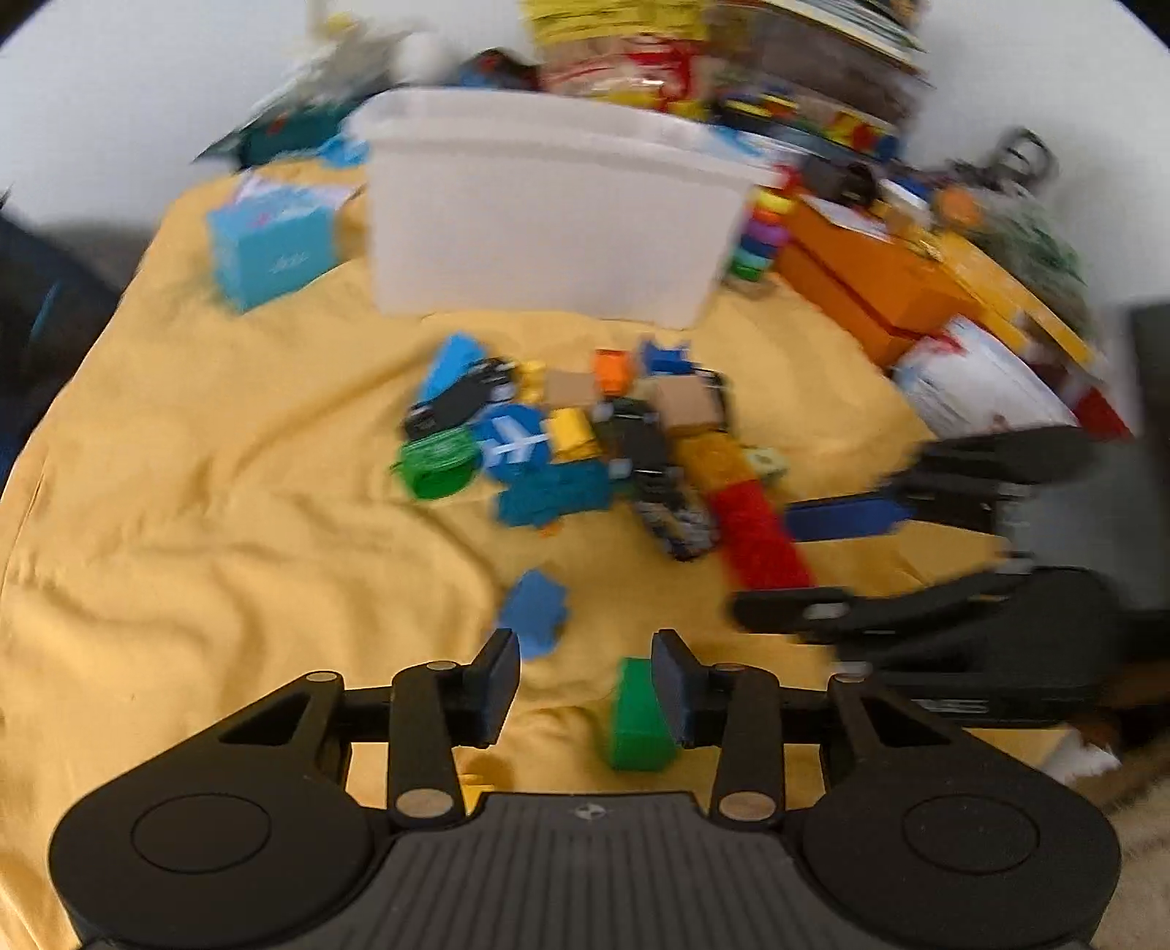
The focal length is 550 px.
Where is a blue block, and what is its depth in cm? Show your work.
Position in the image: (537, 610)
Endpoints: (503, 602), (560, 630)
Apparent span = sqrt((560 - 503)^2 + (630 - 602)^2) = 64 px
Physical span ≈ 2.6 cm
Depth = focal length * physical span / apparent span = 550 * 2.6 / 64 = 22.3 cm
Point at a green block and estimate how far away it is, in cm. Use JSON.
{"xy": [640, 719], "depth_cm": 17.6}
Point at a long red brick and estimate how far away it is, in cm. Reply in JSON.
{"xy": [760, 533], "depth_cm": 25.0}
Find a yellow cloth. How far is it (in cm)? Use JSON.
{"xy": [219, 476], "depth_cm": 22.7}
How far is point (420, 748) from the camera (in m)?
0.071
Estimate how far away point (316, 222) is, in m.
0.327
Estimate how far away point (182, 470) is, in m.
0.221
